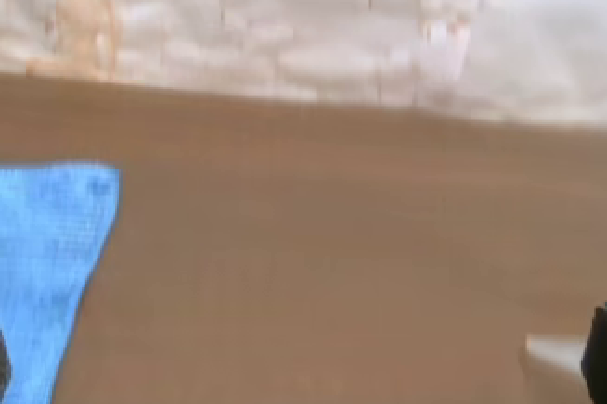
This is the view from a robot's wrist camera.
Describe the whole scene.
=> A plain brown surface fills most of this blurry close-up, with a blue, fabric-like item at the left and a small pale object near the lower right. A whitish, mottled area runs along the top. Dark tips, probably the gripper's, show at the lower left and right edges.
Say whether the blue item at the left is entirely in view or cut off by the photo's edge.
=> cut off by the edge
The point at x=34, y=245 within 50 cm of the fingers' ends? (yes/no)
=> Yes
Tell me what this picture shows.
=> A blurry close-up of a brown surface with a textured blue item on one side, a pale mottled strip beyond it and dark gripper tips at the edges.
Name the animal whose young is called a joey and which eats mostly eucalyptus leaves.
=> koala
